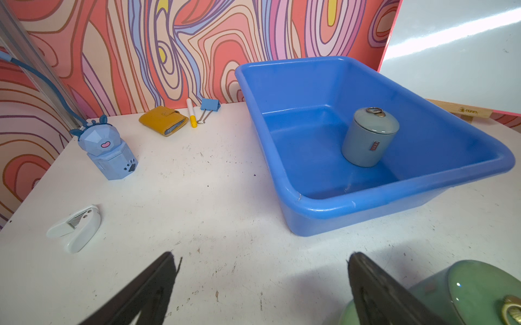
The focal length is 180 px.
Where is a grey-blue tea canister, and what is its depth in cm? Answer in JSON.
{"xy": [375, 126], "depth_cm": 32.3}
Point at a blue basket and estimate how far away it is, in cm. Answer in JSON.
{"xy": [304, 96], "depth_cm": 50.8}
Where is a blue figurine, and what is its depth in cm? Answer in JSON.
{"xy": [109, 152], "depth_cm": 32.5}
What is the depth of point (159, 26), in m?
0.44
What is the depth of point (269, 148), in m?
0.23
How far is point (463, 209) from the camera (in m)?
0.31
